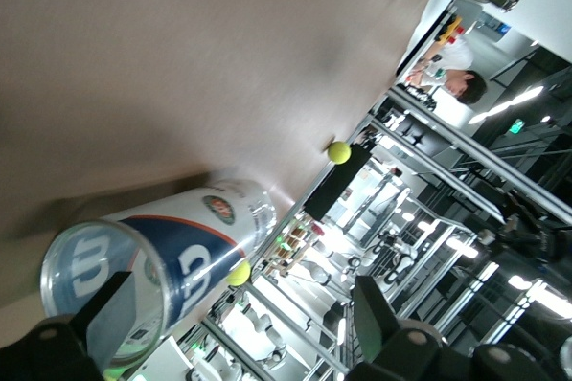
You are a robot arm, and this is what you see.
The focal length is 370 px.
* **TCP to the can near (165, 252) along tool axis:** 25 mm.
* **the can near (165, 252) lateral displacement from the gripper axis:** Left 42 mm.
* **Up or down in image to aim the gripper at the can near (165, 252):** Up.
